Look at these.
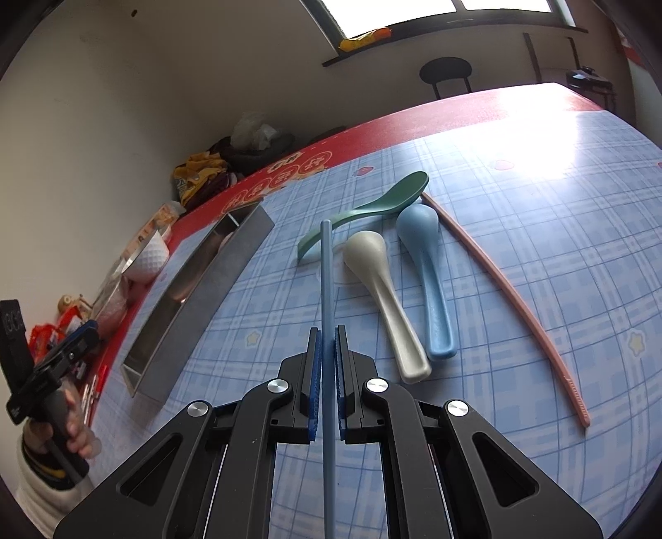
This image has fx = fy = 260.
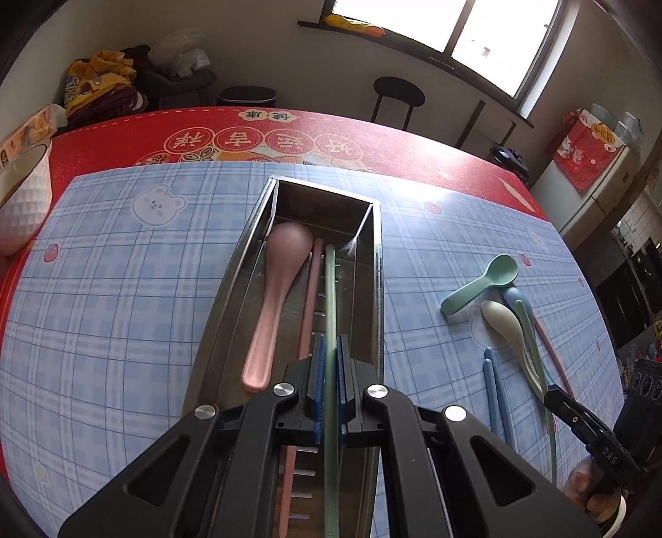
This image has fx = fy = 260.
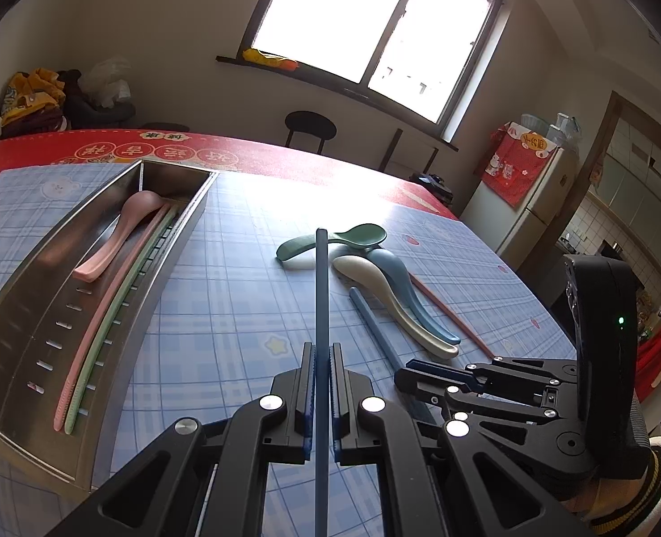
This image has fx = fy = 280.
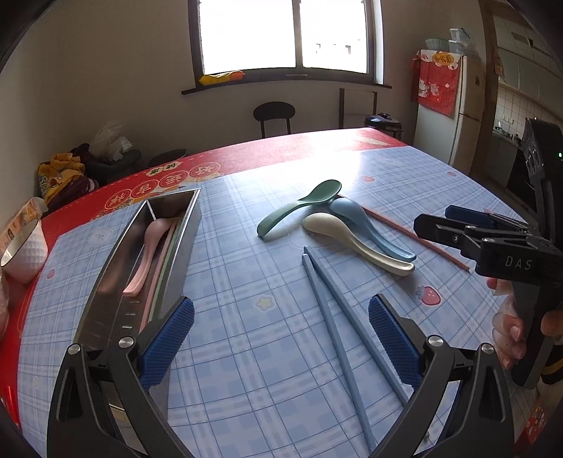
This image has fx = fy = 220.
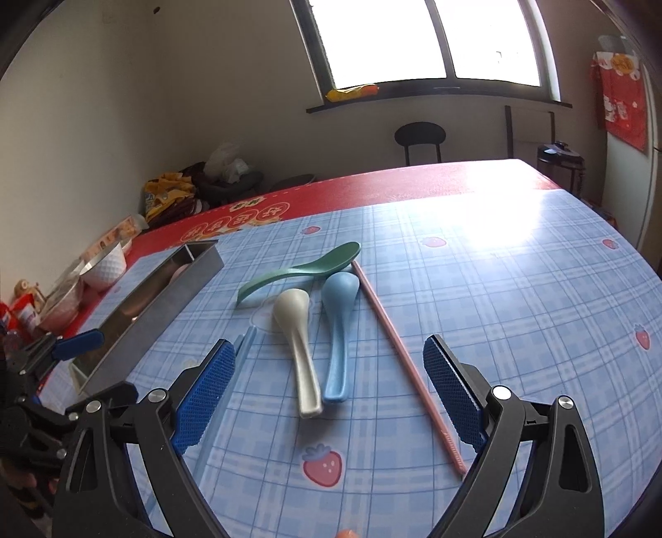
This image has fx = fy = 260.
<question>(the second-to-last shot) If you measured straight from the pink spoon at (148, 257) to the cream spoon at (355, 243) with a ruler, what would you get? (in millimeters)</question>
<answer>245</answer>
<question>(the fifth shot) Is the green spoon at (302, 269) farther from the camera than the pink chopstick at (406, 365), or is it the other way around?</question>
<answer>green spoon</answer>
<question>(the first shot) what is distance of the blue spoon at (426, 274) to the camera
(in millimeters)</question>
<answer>159</answer>
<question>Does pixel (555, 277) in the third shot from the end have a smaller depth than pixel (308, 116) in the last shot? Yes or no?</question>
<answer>No</answer>
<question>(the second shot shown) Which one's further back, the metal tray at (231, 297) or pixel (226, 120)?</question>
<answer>pixel (226, 120)</answer>
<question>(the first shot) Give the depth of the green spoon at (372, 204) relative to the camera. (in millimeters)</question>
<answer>234</answer>
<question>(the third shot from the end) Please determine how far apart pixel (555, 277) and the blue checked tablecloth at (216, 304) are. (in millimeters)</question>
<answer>3605</answer>
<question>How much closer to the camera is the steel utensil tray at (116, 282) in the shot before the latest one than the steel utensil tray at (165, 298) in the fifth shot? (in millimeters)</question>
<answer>81</answer>
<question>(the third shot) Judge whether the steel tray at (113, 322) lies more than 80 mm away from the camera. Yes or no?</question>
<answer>Yes</answer>
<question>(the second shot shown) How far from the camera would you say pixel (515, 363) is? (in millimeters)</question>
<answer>198</answer>
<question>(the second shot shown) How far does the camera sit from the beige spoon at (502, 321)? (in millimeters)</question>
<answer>205</answer>
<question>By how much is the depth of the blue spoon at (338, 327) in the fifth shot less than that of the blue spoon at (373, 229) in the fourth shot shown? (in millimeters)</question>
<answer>43</answer>
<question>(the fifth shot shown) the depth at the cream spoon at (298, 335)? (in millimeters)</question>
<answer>203</answer>
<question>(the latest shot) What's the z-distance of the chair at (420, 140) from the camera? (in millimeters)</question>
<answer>1012</answer>
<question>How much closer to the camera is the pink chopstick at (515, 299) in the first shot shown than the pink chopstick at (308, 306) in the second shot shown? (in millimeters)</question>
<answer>62</answer>
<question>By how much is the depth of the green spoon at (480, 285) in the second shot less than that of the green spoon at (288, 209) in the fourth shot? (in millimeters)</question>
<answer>50</answer>
